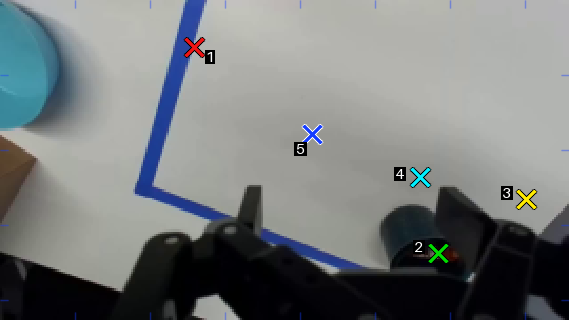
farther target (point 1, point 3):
Point 3
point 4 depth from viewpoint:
49.7 cm
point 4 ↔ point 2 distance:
11.5 cm
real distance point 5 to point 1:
20.1 cm
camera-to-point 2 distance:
44.2 cm
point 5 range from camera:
47.9 cm
